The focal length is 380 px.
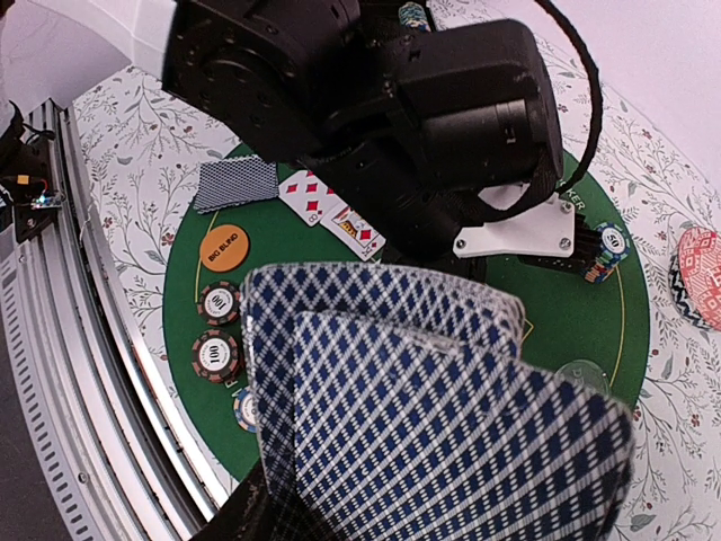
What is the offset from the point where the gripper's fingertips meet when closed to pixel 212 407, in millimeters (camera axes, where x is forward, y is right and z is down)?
(191, -124, 62)

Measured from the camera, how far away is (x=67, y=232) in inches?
14.08

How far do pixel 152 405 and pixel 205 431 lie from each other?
2.46 inches

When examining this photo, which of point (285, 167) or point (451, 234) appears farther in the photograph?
point (285, 167)

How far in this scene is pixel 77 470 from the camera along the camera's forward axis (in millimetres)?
251

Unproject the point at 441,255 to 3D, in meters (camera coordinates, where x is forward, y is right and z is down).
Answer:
(0.237, 0.049, -0.008)

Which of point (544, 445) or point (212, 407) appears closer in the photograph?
point (544, 445)

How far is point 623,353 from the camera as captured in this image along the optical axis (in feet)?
0.982

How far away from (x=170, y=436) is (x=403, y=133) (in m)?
0.302

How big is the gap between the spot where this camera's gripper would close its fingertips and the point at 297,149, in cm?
12.2

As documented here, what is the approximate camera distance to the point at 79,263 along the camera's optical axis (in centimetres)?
34.6

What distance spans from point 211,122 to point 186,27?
13.64 inches

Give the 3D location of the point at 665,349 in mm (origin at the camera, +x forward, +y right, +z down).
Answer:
(300, 308, 83)

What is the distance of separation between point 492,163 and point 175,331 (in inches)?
11.52

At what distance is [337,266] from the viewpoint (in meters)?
0.066

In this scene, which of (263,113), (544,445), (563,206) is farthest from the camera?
(563,206)

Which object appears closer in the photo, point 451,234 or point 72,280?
point 451,234

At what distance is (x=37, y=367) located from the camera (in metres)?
0.289

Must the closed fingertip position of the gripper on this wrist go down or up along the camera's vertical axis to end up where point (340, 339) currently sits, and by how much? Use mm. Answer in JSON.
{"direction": "up", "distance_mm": 41}

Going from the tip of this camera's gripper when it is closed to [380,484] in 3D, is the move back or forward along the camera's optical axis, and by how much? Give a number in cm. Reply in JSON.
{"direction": "back", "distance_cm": 3.3}

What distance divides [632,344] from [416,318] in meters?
0.354

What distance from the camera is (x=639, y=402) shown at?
0.280 m

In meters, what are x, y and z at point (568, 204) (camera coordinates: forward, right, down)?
(0.208, 0.125, -0.038)

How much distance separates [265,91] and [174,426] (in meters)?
0.284

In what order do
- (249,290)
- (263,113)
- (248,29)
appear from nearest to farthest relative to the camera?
(249,290) → (248,29) → (263,113)

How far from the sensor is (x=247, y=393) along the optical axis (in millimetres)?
287

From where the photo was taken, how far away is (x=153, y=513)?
0.800ft
